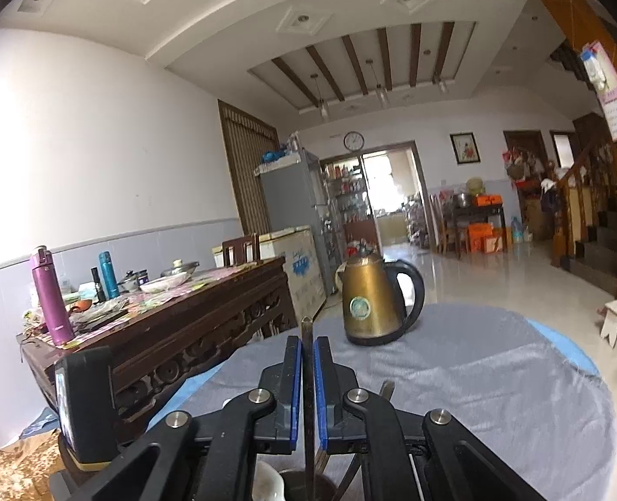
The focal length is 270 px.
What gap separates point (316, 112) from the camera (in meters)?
4.09

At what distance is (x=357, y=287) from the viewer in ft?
2.00

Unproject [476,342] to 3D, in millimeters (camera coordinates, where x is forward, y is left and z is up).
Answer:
(469, -367, -191)

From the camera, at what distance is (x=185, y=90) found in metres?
2.11

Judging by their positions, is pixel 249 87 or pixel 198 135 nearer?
pixel 198 135

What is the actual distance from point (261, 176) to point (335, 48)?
186.4cm

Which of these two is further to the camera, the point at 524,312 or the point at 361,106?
the point at 361,106

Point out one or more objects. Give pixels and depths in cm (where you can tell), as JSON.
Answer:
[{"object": "teal flask", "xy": [107, 274], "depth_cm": 100.1}, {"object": "purple flask", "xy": [52, 297]}, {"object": "floral cover", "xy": [178, 291]}]

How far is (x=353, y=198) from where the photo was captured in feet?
15.76

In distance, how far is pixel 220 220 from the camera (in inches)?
96.54

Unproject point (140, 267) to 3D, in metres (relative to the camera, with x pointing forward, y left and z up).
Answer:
(1.498, 1.098, -0.093)

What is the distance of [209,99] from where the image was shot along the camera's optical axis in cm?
250.4

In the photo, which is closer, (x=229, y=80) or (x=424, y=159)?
(x=229, y=80)

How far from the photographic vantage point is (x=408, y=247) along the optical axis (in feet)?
15.86

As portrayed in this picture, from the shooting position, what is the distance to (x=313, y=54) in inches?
94.14

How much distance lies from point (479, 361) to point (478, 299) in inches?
79.48

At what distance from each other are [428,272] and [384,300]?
119.71 inches

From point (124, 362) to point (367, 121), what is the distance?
5.00m
